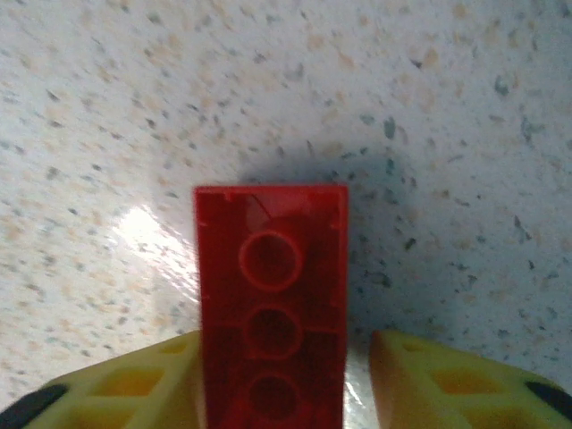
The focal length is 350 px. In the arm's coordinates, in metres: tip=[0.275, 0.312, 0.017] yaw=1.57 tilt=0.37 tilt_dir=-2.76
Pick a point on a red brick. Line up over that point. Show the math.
Red brick: at (271, 304)
Spot straight below the gripper: (292, 348)
Offset right in the image ~ -0.003 m
Offset up in the image ~ 0.017 m
Image right, in the arm's axes = (cos(yaw), sin(yaw)) = (cos(1.57), sin(1.57)) = (0.001, 1.000)
Image up, in the arm's axes = (-sin(yaw), cos(yaw)) = (-1.000, 0.001)
Move = offset right * image right + offset up * image up = -0.003 * (0.001, 1.000) + 0.017 * (-1.000, 0.001) = (-0.017, -0.003) m
Target = tip + move = (0.275, 0.312) + (-0.017, -0.003) = (0.258, 0.309) m
Length of the move = sqrt((-0.017)**2 + (-0.003)**2) = 0.017 m
Lined up before the move (within 0.02 m)? 0.017 < 0.02, so yes
